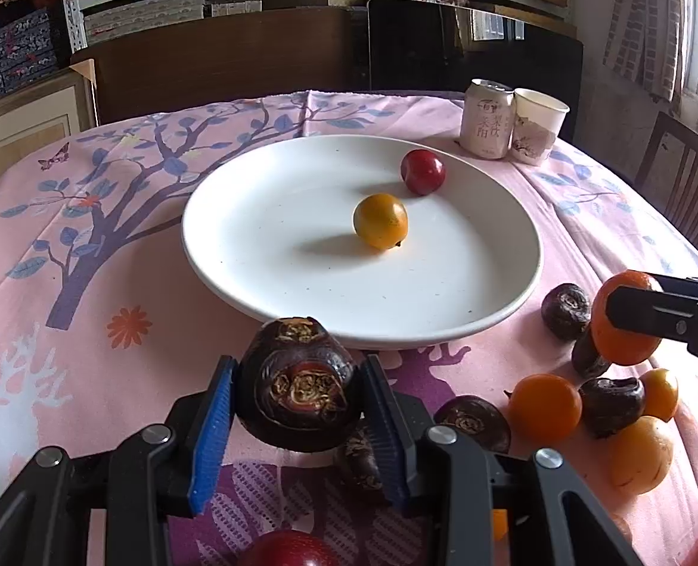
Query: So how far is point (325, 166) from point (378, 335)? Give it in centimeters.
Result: 22.5
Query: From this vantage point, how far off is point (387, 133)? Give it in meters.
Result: 0.443
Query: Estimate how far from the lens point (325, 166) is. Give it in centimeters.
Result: 33.9
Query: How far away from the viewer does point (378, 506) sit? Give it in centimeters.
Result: 14.2
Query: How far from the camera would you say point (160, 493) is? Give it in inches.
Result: 2.3
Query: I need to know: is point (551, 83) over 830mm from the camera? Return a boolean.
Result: True
